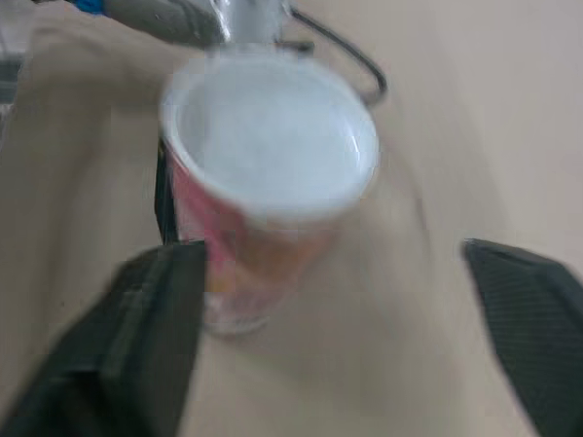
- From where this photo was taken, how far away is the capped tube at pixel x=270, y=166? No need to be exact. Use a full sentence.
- The distance between the camera and the capped tube at pixel x=270, y=166 comes out to 12 cm.
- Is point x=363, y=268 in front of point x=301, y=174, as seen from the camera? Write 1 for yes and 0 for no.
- 0
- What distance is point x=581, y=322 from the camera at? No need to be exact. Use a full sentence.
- From where the picture was taken, point x=581, y=322 is about 6 cm away.
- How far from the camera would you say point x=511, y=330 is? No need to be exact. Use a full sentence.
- Along the camera's viewing axis, point x=511, y=330 is 8 cm out.
